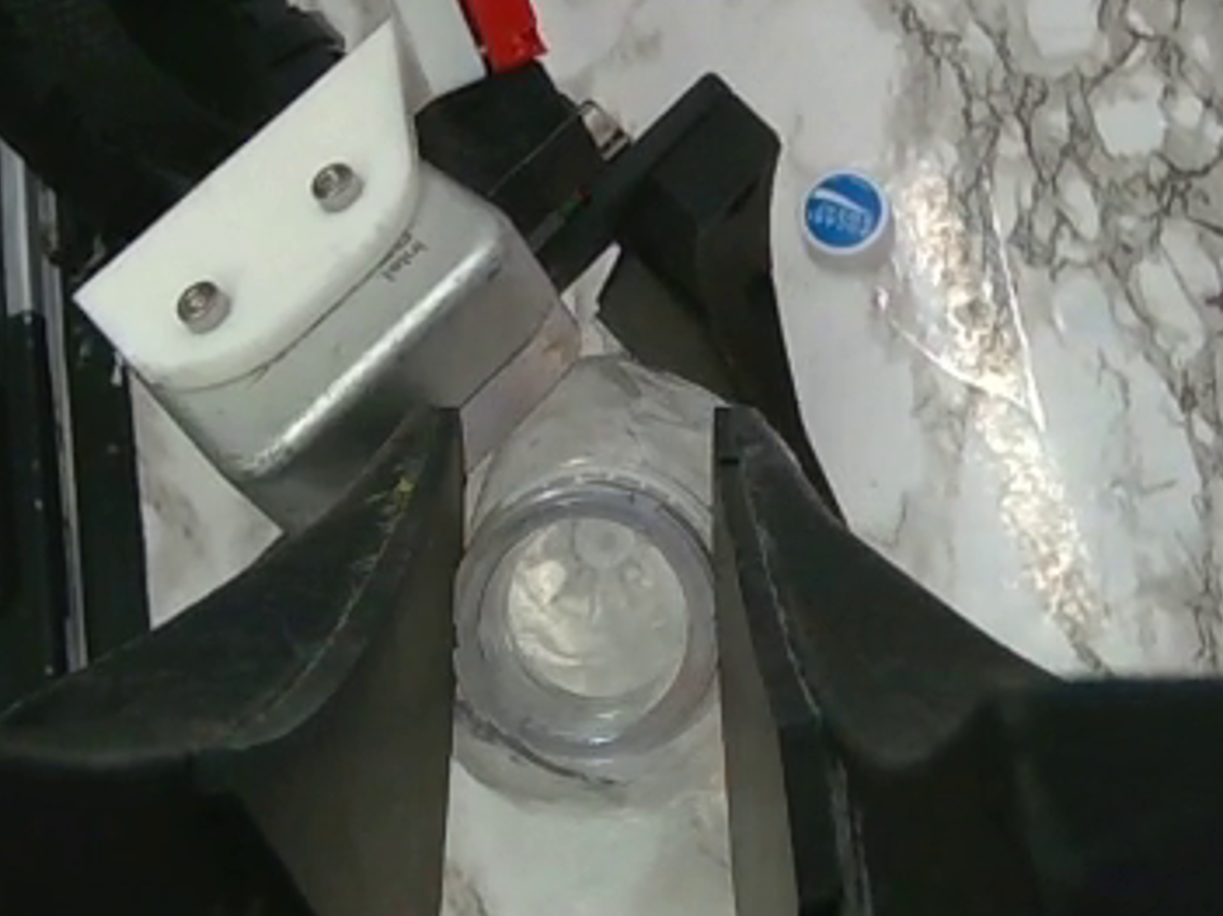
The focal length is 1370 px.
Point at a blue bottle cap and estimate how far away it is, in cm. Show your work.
Position in the image: (844, 210)
Opposite edges: (846, 172), (846, 262)
Size in pixels = 262 - 172 = 90 px
Physical size ≈ 2.9 cm
Depth = focal length · physical size / size in pixels = 1370 · 2.9 / 90 = 44.1 cm
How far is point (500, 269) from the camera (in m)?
0.154
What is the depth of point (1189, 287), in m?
0.417
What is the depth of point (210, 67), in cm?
23.1
